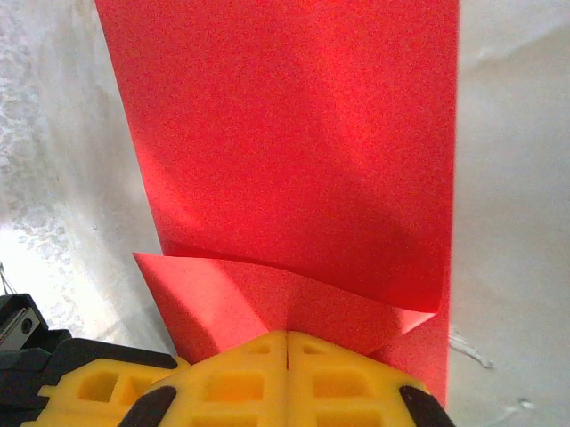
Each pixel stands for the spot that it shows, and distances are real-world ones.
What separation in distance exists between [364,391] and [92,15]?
158 millimetres

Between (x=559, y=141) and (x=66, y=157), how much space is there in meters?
0.220

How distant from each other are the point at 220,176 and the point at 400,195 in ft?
0.173

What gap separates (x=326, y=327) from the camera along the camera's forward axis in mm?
83

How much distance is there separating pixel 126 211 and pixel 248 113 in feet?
0.305

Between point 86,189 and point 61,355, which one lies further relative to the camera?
point 86,189

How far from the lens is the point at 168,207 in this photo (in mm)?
123

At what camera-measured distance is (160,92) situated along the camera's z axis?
0.107 m

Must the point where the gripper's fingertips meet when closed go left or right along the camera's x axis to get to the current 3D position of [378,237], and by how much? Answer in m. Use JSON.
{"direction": "right", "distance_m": 0.018}

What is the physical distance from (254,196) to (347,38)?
0.142ft

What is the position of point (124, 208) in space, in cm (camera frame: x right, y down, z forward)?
(-7.1, -0.4, 15.4)

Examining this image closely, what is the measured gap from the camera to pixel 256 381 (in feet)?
0.231

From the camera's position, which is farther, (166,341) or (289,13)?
(166,341)

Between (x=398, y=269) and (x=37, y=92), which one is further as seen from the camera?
(x=37, y=92)

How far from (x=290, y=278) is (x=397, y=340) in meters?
0.029

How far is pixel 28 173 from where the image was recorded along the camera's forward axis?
10.62 inches

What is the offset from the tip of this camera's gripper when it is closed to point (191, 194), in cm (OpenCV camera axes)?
(-3.0, -4.3, 1.7)

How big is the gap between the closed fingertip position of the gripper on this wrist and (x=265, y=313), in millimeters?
11

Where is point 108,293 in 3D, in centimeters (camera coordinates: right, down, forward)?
(-10.0, 4.3, 19.7)

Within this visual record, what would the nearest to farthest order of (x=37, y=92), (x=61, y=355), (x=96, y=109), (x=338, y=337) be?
(x=338, y=337), (x=61, y=355), (x=96, y=109), (x=37, y=92)

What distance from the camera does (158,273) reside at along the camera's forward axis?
0.137 m

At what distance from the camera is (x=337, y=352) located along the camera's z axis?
0.077 meters

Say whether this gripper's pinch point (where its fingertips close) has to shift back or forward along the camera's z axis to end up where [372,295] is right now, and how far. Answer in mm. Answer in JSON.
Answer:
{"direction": "back", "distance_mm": 21}

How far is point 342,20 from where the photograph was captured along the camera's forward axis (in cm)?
6.2

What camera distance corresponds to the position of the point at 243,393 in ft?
0.237

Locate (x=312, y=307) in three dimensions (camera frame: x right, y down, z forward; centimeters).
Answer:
(0.7, 2.2, 8.4)

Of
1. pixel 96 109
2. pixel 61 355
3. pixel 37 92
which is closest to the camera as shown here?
pixel 61 355
